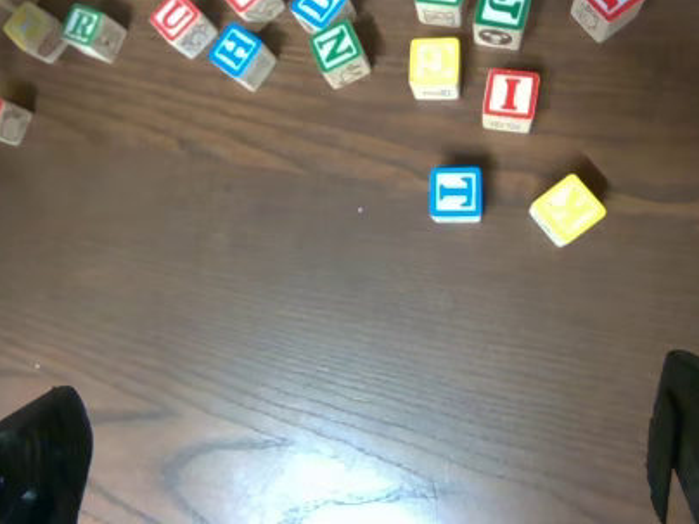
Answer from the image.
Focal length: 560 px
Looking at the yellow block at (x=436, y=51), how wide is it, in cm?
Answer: 3.0 centimetres
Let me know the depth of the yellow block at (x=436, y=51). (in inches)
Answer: 13.7 inches
